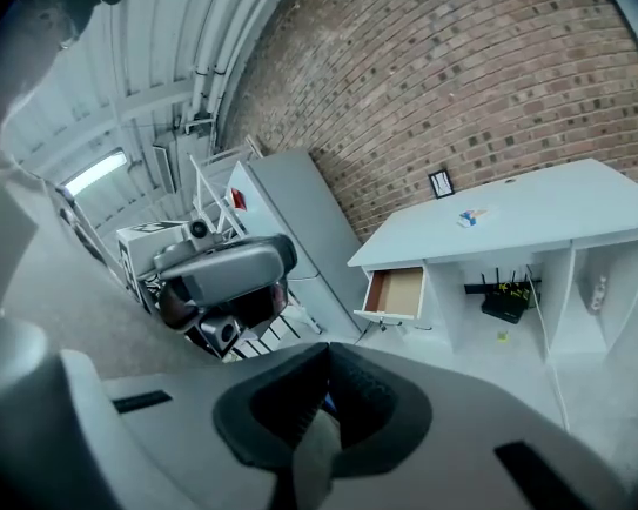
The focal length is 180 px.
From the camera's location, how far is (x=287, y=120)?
125.6cm

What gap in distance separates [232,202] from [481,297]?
1890mm

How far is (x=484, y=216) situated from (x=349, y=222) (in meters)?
1.075

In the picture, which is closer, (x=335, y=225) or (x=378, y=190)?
(x=378, y=190)

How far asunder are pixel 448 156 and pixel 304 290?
130.3 centimetres

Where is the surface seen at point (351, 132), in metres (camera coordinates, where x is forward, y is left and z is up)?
(1.018, -0.203, 0.804)

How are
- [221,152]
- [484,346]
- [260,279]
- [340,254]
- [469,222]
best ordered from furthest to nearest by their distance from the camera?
1. [221,152]
2. [340,254]
3. [484,346]
4. [469,222]
5. [260,279]

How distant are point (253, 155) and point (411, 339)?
2.123 metres

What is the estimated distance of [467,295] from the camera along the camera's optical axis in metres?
1.012

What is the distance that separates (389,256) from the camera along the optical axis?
0.683 meters

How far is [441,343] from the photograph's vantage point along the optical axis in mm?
883

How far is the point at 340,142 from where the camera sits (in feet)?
3.664

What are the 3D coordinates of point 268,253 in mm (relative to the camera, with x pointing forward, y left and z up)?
(106, 31, 1)

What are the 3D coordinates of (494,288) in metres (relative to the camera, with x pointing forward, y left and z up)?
(0.847, -1.142, -0.218)

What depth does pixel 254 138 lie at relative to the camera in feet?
5.283

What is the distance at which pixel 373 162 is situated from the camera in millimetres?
1061

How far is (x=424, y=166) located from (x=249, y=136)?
1.585 meters

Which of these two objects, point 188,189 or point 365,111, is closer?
point 365,111

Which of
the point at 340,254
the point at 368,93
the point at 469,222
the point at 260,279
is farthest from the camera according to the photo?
the point at 340,254

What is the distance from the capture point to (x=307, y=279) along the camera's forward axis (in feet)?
4.043

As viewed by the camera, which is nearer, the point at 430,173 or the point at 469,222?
the point at 469,222

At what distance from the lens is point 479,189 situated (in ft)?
2.174

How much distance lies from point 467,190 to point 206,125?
259.2cm
